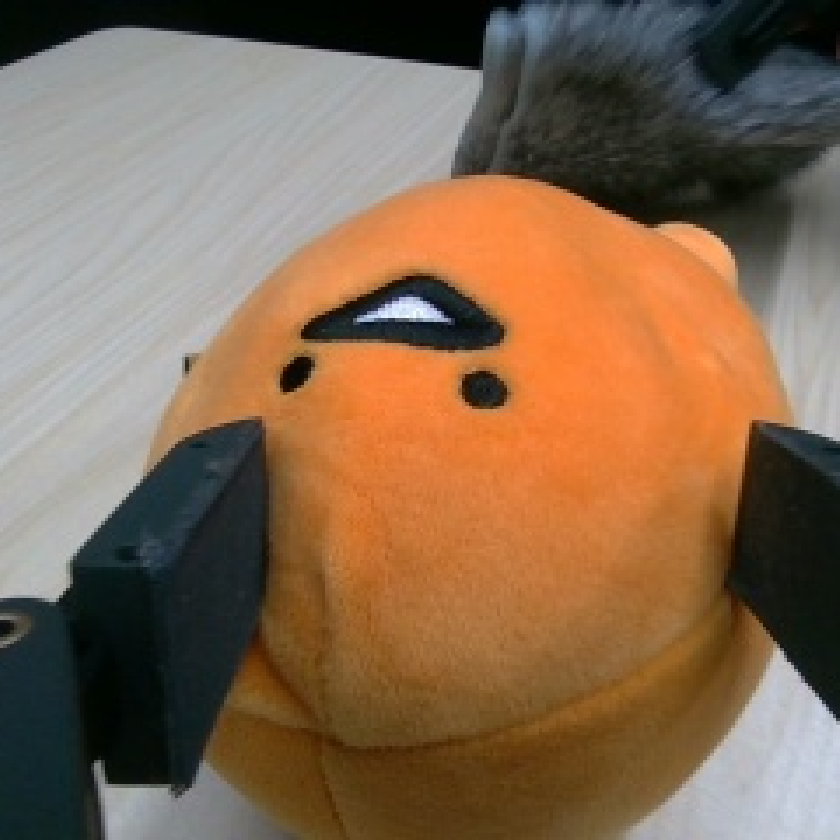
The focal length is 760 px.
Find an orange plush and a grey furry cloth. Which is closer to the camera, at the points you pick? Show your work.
Orange plush: pixel (495, 358), depth ≈ 9.2 cm
Grey furry cloth: pixel (600, 117), depth ≈ 26.8 cm
Comparison: 9.2 < 26.8
Closer: orange plush
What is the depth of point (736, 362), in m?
0.112
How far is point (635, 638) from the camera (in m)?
0.085
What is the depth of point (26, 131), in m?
0.434
